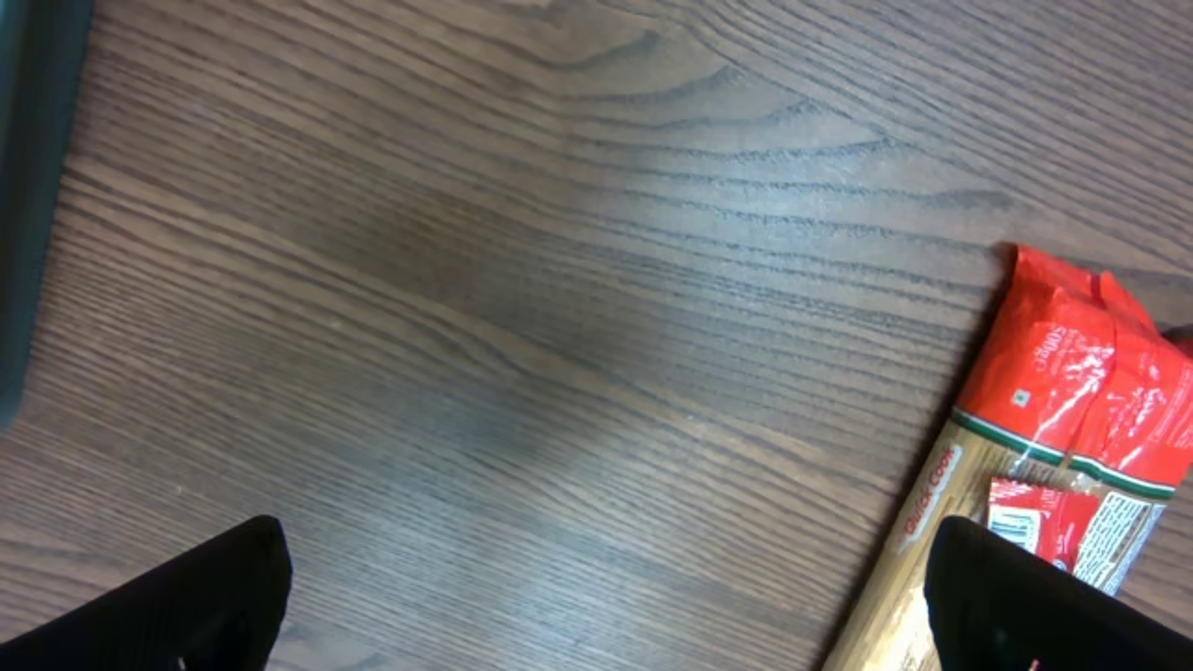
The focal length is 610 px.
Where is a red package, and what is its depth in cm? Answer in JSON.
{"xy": [1037, 515], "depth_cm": 21.3}
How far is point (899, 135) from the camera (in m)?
0.222
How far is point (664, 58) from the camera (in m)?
0.217
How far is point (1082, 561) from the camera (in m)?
0.217
